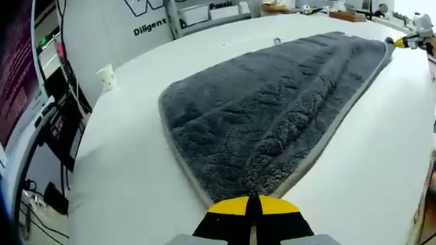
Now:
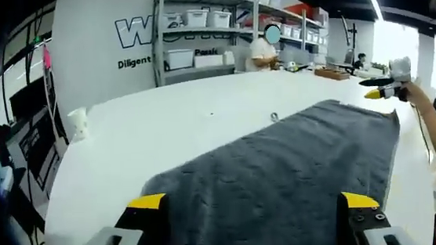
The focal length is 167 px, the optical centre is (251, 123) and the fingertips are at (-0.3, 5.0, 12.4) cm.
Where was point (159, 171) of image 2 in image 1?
[175, 82]
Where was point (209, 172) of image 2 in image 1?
[212, 74]
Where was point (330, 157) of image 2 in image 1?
[318, 64]
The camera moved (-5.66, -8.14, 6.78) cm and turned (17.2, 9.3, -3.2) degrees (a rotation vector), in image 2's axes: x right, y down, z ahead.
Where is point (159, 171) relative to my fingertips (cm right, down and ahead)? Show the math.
In image 1: (175, 82)
Lens distortion: too large to triangulate
Estimated depth ≈ 24.6 cm
Right of the camera ≈ -15.7 cm
Down from the camera ≈ 8.2 cm
Offset = (right, down, depth) − fingertips = (-15.7, 8.2, 24.6) − (-0.3, 5.0, 12.4) = (-15.4, 3.2, 12.2) cm
Between the fingers? no
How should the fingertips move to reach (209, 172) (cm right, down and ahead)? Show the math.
In image 1: (212, 74)
Lens distortion: too large to triangulate
Estimated depth ≈ 24.1 cm
Right of the camera ≈ -6.4 cm
Down from the camera ≈ 7.6 cm
Offset = (right, down, depth) − fingertips = (-6.4, 7.6, 24.1) − (-0.3, 5.0, 12.4) = (-6.1, 2.6, 11.7) cm
Between the fingers? no
